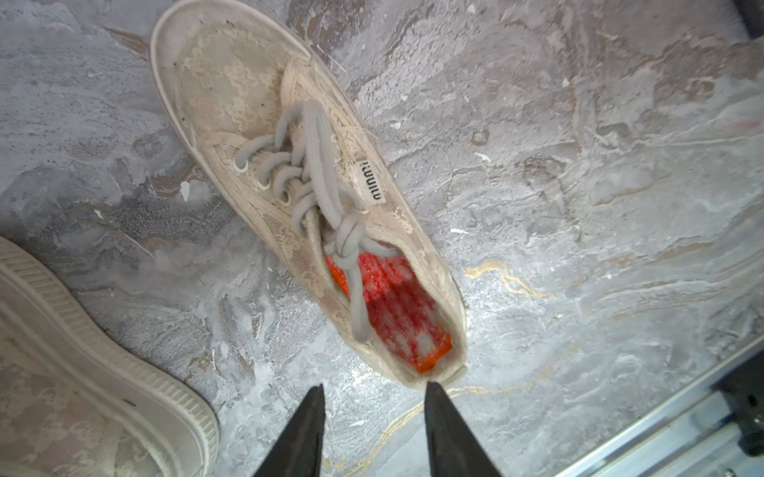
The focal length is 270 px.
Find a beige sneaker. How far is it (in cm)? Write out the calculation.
Position in the image: (208, 50)
Endpoints: (259, 234), (374, 146)
Apparent size = √((374 - 259)² + (234 - 146)²) = 145 px
True size ≈ 7.9 cm
Distance from the camera = focal length × true size / apparent size = 270 × 7.9 / 145 = 14.7 cm
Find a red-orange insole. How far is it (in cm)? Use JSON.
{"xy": [401, 307], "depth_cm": 13.1}
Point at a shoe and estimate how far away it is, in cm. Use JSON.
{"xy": [96, 414], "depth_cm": 15.1}
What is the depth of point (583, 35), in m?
0.196
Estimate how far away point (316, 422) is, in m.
0.079
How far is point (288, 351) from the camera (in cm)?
20.0
